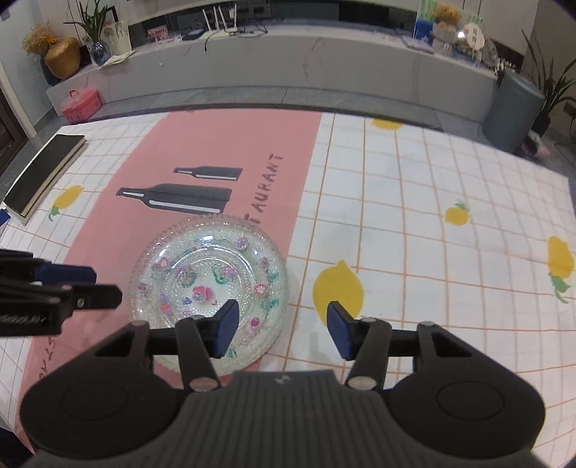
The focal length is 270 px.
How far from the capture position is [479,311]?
221mm

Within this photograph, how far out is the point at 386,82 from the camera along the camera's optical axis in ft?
3.651

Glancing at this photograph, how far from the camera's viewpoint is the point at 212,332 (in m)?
0.097

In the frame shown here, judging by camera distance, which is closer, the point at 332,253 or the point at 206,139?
the point at 332,253

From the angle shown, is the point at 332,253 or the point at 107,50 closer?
the point at 332,253

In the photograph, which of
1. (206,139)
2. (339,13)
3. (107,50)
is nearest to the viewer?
(206,139)

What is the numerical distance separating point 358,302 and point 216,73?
1.462 metres

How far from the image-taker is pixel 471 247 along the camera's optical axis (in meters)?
0.261

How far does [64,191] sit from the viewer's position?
1.157 feet

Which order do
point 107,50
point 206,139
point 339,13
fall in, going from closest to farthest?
point 206,139 < point 339,13 < point 107,50

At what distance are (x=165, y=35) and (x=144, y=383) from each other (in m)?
1.934

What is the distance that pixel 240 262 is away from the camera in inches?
10.02

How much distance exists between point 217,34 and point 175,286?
1450mm

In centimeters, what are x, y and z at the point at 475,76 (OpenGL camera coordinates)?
(96.4, 83.2, -90.1)

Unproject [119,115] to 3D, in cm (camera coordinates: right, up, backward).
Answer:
(-101.1, 78.3, -129.7)

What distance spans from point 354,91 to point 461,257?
125.1cm

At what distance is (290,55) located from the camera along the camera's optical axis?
110.5cm

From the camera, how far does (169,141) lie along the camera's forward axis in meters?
0.392

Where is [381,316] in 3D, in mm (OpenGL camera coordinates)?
(89, -68, -230)

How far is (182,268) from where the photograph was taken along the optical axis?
0.249 meters

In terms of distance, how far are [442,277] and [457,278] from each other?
0.020 metres

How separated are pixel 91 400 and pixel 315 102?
1347 mm

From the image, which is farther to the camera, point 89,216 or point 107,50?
point 107,50
